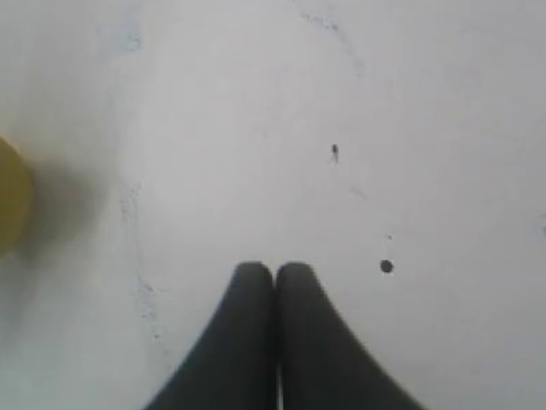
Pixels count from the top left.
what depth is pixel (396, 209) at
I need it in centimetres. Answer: about 23.5 cm
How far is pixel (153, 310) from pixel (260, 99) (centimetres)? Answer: about 9.4 cm
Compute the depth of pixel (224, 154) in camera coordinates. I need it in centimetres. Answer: about 26.1 cm
